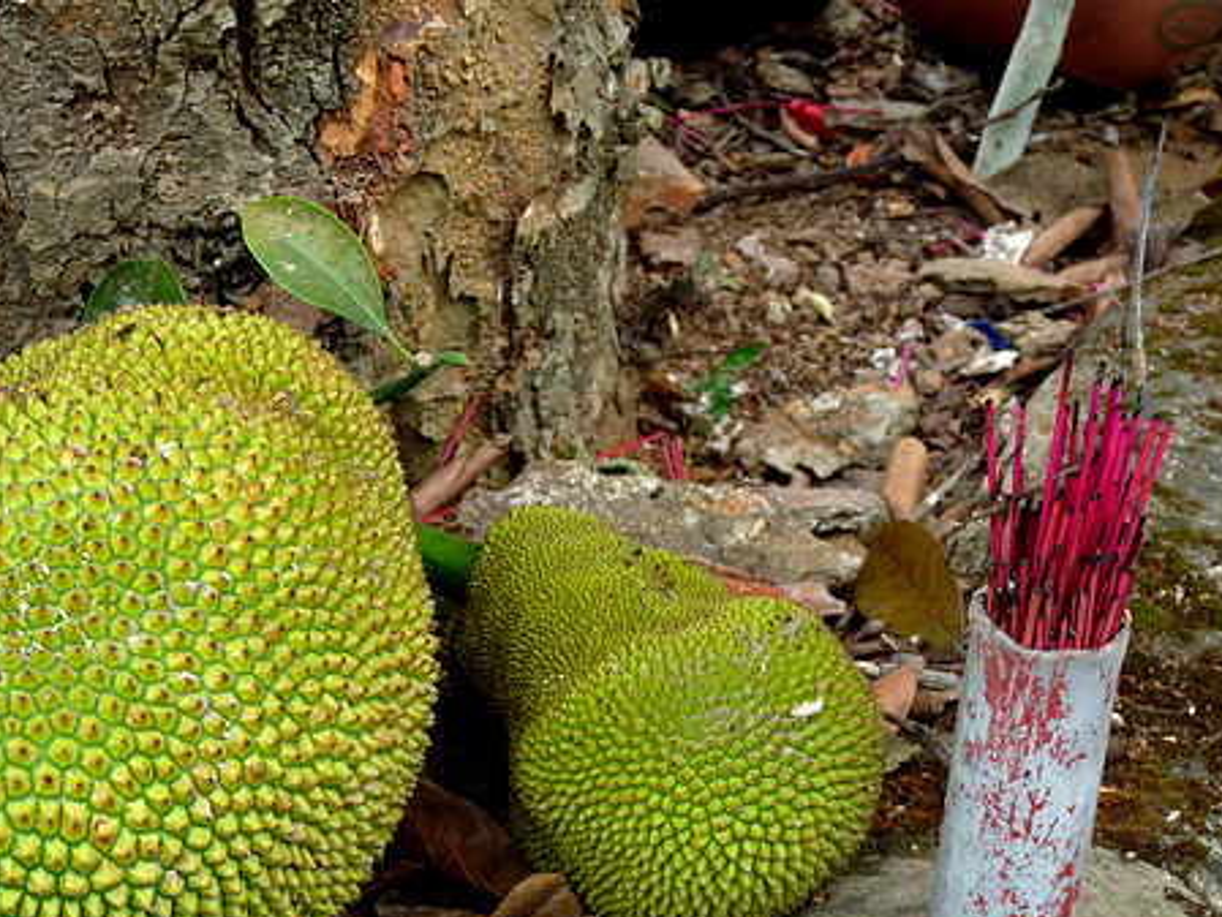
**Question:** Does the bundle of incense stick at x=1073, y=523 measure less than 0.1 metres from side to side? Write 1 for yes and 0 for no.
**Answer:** 1

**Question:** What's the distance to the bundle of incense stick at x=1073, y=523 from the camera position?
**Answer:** Roughly 0.870 metres.

